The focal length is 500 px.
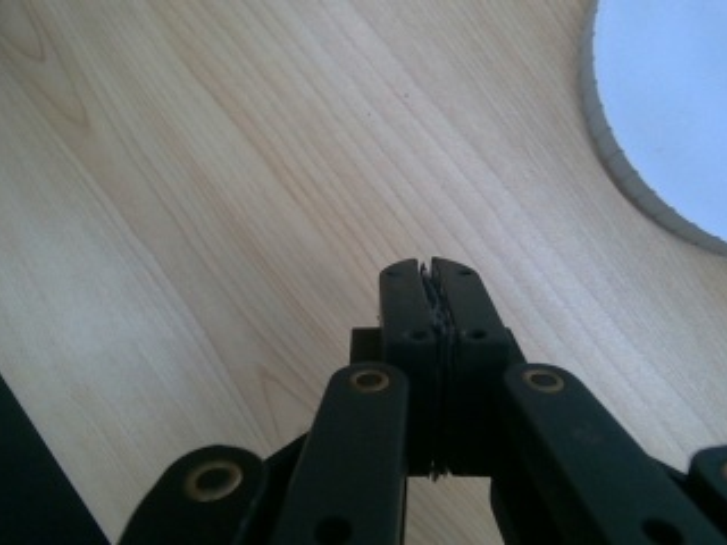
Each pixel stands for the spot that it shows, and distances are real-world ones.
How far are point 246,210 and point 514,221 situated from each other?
0.384 feet

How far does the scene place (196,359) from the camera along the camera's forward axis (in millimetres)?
220

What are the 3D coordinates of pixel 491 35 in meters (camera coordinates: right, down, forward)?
(0.056, -0.104, 0.213)

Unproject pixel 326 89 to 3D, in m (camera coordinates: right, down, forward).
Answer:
(-0.017, -0.081, 0.220)

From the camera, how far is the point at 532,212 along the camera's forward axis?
8.14 inches

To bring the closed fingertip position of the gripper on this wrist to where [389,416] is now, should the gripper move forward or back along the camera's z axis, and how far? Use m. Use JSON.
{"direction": "back", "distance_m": 0.048}

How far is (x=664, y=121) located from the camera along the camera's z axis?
191 millimetres

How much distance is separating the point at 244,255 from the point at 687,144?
18.8 centimetres

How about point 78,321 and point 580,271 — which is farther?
point 78,321

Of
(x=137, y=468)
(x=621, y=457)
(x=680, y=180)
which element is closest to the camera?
(x=621, y=457)

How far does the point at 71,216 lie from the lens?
23.1 centimetres

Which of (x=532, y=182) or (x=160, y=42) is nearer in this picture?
(x=532, y=182)

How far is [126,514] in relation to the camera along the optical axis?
0.722 ft

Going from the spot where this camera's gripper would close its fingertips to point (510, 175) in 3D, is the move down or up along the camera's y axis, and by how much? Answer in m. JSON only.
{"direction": "up", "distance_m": 0.048}

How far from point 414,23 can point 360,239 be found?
99mm

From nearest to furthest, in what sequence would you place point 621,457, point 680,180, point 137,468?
point 621,457 → point 680,180 → point 137,468

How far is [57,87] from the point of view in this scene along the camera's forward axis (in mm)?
236

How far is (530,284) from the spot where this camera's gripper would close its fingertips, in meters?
0.109

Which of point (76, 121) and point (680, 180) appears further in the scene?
point (76, 121)

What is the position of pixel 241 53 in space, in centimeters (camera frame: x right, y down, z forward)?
(-5.5, -10.0, 22.6)

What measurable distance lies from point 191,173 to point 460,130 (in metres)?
0.121

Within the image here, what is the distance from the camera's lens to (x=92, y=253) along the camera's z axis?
22.9 cm

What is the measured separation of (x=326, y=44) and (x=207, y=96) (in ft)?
0.192

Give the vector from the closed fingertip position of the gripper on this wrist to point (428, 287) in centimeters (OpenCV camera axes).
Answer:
(0.1, -0.3, -0.2)

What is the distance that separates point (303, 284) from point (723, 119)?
0.603 ft

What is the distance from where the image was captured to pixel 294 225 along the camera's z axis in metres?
0.219

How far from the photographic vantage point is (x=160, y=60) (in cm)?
23.1
